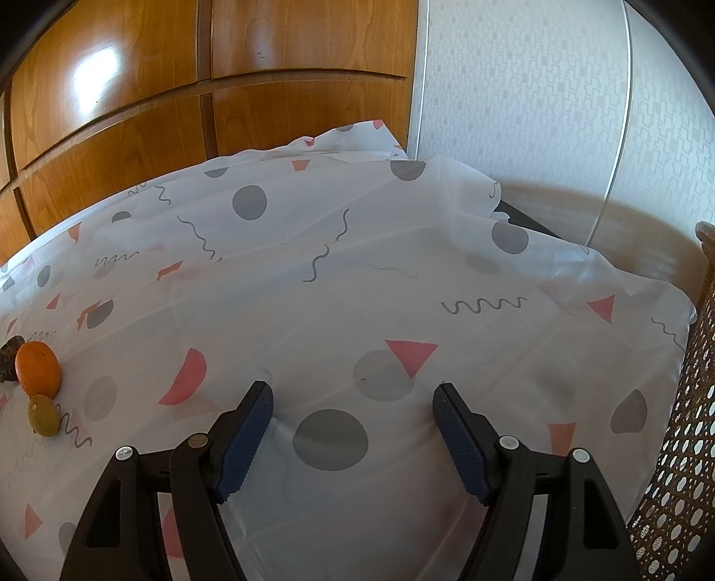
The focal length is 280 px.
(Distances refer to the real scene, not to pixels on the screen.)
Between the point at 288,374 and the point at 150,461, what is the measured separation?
7.6 centimetres

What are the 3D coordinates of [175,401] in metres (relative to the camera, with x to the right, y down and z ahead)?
(-0.085, 0.043, 0.109)

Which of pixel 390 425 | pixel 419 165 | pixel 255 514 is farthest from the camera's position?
pixel 419 165

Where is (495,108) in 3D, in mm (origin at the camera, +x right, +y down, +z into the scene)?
(225, -317, 295)

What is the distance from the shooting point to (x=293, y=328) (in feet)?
0.48

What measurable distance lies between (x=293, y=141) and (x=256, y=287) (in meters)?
0.31

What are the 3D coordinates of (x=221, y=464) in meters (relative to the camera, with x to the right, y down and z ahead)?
(-0.037, 0.043, 0.063)

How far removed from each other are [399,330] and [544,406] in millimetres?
91

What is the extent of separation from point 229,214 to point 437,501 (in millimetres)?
242

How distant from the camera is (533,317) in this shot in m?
0.16

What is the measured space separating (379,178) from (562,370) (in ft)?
0.63

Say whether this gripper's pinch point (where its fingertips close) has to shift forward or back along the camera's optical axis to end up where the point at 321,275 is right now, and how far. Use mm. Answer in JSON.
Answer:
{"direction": "forward", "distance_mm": 49}

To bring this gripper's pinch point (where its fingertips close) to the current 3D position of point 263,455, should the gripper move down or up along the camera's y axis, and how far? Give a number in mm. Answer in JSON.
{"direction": "down", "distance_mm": 21}

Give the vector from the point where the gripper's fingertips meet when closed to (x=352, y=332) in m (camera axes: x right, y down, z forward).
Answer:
(0.000, -0.026, 0.017)

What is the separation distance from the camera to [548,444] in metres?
0.09

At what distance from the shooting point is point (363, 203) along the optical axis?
0.21 meters

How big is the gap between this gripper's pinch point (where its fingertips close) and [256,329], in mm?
62

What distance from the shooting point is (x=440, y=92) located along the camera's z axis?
0.37 m

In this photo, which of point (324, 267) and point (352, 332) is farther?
point (324, 267)

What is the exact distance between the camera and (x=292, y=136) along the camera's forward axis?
0.39 meters

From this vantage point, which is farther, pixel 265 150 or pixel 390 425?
pixel 265 150

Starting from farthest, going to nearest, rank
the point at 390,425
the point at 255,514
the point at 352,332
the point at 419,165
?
1. the point at 419,165
2. the point at 352,332
3. the point at 390,425
4. the point at 255,514

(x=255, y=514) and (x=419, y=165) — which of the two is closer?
(x=255, y=514)

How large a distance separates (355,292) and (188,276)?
0.12 meters

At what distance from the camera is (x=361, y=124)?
321 millimetres

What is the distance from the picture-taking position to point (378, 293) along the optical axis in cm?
17.0

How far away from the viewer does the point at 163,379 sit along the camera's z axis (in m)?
0.12
